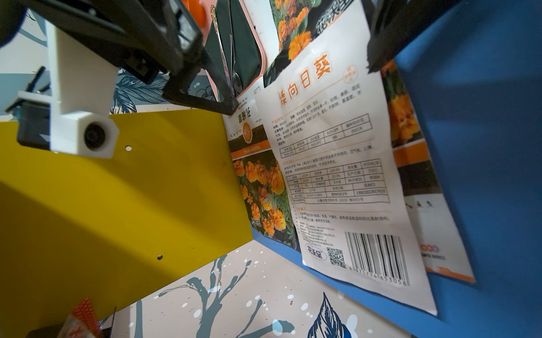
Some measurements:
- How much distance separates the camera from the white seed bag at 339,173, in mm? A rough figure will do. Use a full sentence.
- The camera is separated from the white seed bag at 339,173 by 138 millimeters.
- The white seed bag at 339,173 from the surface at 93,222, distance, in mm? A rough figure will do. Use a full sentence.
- The estimated distance from the surface at 93,222 to the white seed bag at 339,173 is 249 millimeters.
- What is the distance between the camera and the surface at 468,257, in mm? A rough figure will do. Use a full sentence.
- The distance from the camera to the surface at 468,257 is 94 millimeters.
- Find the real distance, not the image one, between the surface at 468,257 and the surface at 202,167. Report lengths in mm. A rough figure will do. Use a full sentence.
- As the crow flies, the surface at 468,257 to the surface at 202,167 is 264 millimeters.
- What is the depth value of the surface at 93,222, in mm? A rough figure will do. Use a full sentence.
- Along the camera's viewing axis, the surface at 93,222 is 199 millimeters out.
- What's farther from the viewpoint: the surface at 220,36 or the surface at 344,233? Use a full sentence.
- Seen from the camera, of the surface at 220,36 and the surface at 344,233 the further one is the surface at 220,36.
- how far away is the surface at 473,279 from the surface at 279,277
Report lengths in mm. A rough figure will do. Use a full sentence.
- Taking depth into account, the surface at 279,277 and the surface at 473,279 are 405 millimeters apart.
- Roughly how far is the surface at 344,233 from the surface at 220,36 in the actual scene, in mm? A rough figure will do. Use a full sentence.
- distance from the surface at 344,233 to the surface at 220,36 is roughly 579 millimeters
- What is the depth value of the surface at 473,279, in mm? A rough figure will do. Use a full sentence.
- From the lens, the surface at 473,279 is about 94 millimeters away.
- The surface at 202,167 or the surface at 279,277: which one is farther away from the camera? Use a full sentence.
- Of the two, the surface at 202,167 and the surface at 279,277, the farther is the surface at 279,277.
